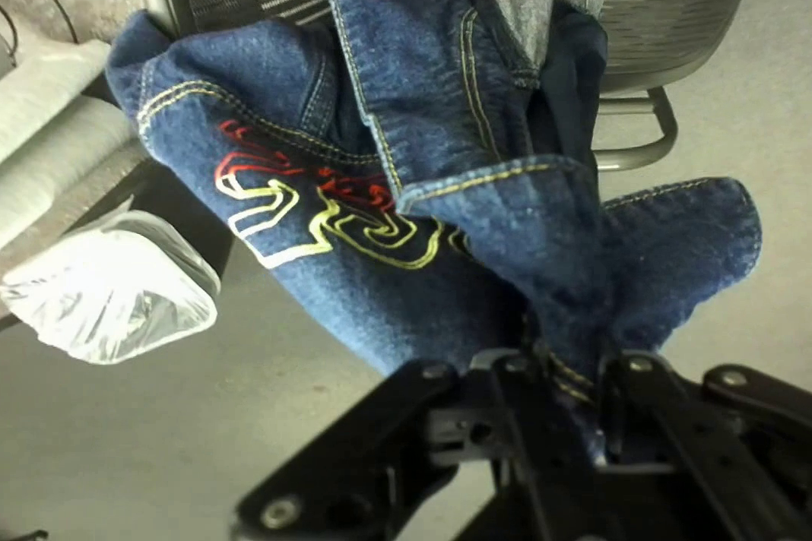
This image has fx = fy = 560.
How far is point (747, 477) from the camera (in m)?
0.08
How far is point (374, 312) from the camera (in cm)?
15.8
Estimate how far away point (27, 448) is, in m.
2.39
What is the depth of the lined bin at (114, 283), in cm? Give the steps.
Actual size ≈ 27.9 cm
Edges: (73, 230), (150, 350)
Apparent size = √((150 - 73)² + (350 - 230)²) = 143 px
Depth = focal length · actual size / apparent size = 560 · 27.9 / 143 = 109.3 cm
